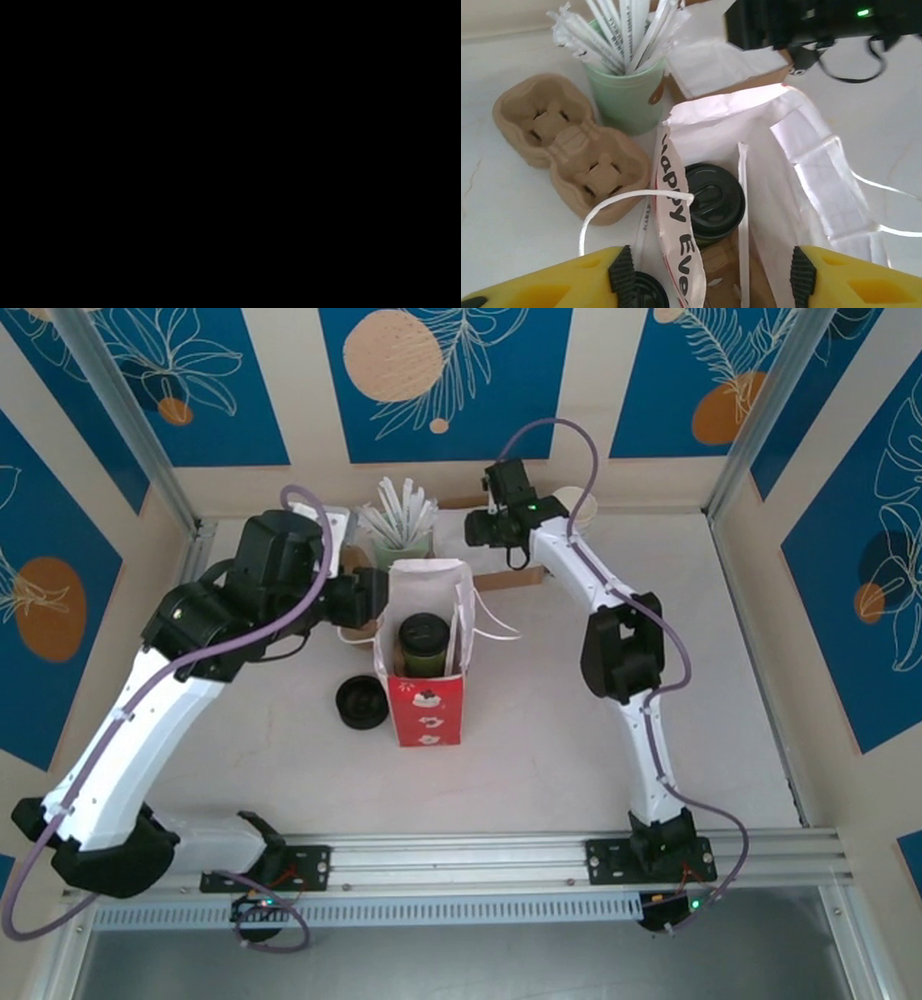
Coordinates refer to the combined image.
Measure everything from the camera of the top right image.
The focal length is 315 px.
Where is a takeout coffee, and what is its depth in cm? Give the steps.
Position in the image: (713, 202)
Edges: (712, 164), (721, 239)
Size in the image = sqrt((721 - 712)^2 + (239 - 164)^2) = 76 px
Actual size ≈ 8.5 cm
Distance = focal length * actual size / size in the image = 315 * 8.5 / 76 = 35.2 cm
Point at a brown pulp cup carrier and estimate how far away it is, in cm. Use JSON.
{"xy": [570, 146], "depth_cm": 38.7}
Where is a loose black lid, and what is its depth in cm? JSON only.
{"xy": [645, 301], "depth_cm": 37.4}
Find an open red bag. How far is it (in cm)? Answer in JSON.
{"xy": [809, 154], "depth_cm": 26.7}
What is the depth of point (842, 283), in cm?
6.7
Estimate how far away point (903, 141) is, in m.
0.582
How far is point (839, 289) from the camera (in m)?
0.064
